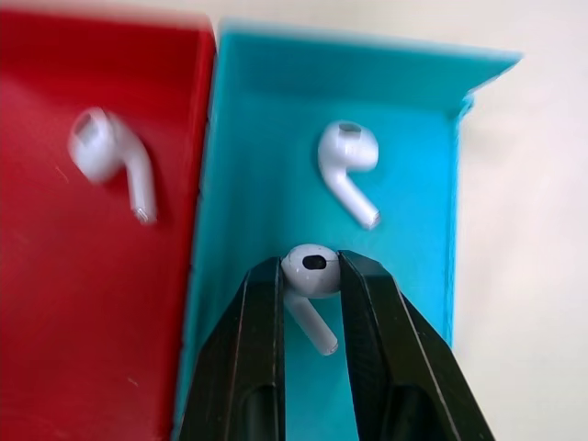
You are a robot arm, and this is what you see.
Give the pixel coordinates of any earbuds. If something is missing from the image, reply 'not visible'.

(312,276)

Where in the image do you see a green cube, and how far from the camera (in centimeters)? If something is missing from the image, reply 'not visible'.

not visible

